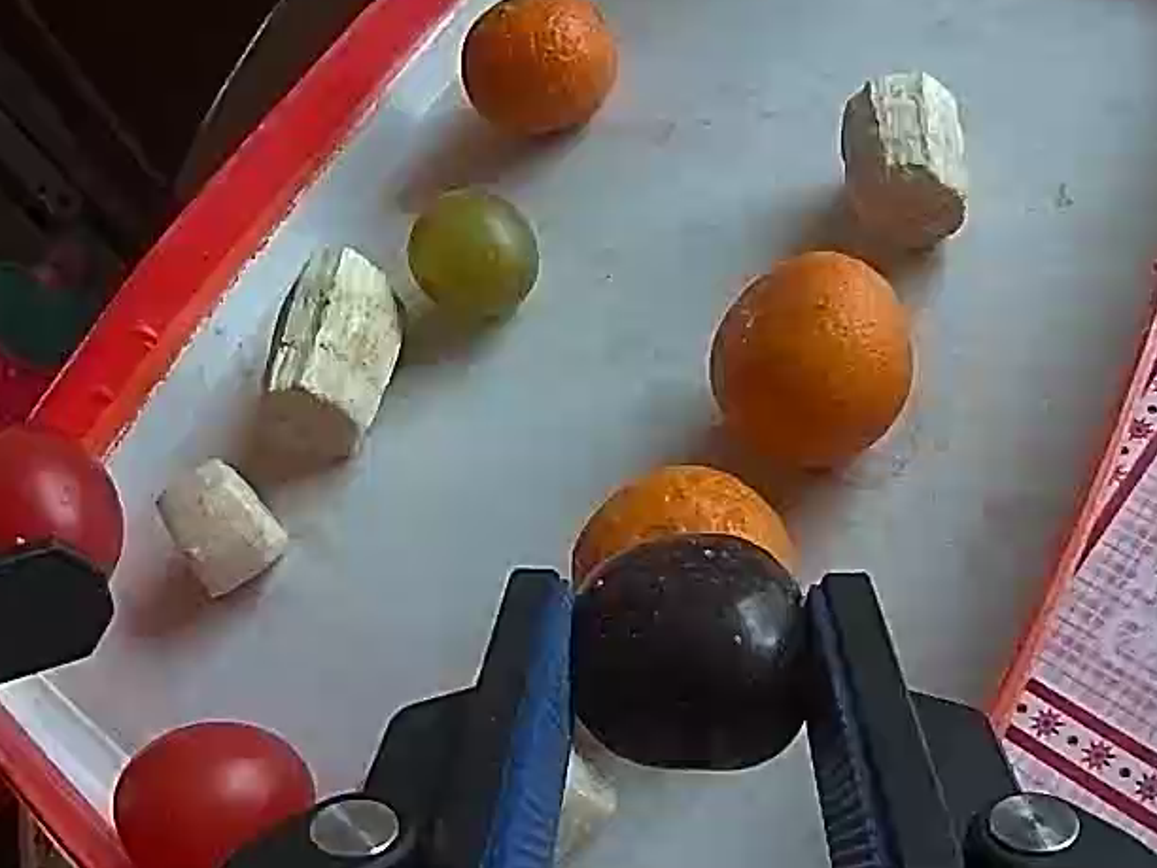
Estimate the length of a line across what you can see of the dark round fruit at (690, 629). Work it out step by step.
Actual size ≈ 2.5 cm
Opposite edges: (690, 536), (690, 768)
Size in pixels = 768 - 536 = 232 px
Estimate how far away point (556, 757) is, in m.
0.102
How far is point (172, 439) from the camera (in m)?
0.252
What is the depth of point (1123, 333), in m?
0.194
